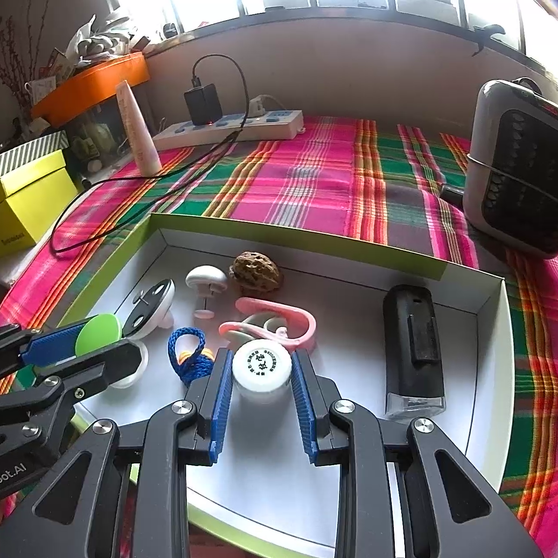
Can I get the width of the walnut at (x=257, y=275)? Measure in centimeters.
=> Close to 2.2 cm.
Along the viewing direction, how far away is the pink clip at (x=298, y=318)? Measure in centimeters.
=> That's 13.0 cm.
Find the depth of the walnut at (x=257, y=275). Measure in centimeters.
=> The camera is 14.1 cm from the walnut at (x=257, y=275).
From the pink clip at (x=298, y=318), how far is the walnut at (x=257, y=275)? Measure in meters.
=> approx 0.032 m
